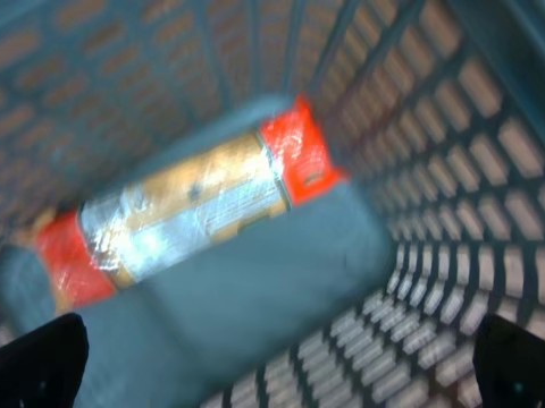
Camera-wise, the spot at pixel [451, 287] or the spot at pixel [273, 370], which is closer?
the spot at pixel [451, 287]
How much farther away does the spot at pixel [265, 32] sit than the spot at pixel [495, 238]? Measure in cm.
5.8 centimetres
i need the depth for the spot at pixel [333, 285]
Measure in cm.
36.6 centimetres
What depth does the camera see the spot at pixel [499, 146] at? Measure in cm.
17.5 centimetres
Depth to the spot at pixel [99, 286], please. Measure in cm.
35.4 centimetres
